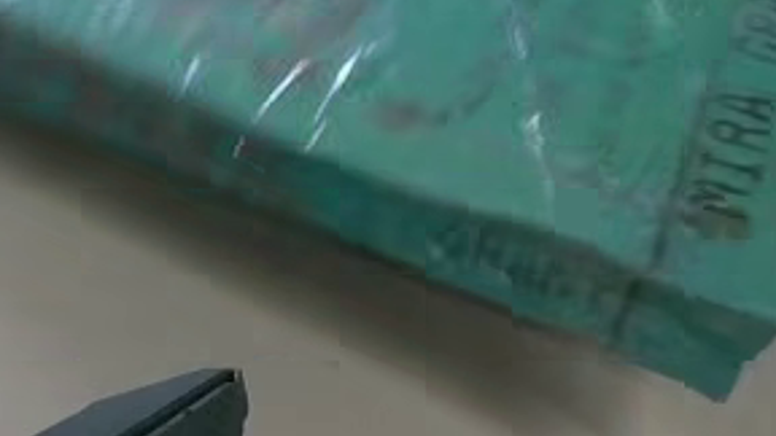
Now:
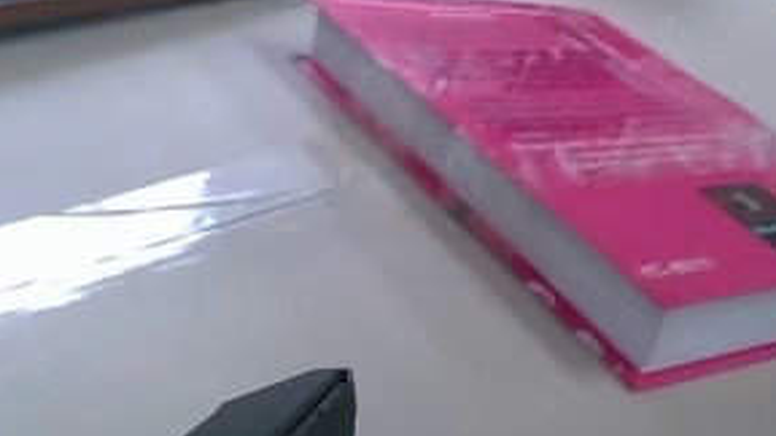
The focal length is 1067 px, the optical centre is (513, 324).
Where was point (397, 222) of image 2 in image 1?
hidden
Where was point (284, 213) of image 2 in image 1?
hidden
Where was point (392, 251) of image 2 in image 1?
hidden
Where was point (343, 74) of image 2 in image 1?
out of view
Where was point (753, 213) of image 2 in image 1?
hidden
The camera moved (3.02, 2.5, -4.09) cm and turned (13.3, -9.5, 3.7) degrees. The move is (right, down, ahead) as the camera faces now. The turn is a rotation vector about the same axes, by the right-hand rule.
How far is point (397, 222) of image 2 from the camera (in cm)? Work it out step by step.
Same point in image 1: hidden, so can't triangulate
Depth ≈ 33.2 cm
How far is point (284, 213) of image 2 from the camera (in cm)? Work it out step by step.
Same point in image 1: hidden, so can't triangulate
Depth ≈ 31.9 cm
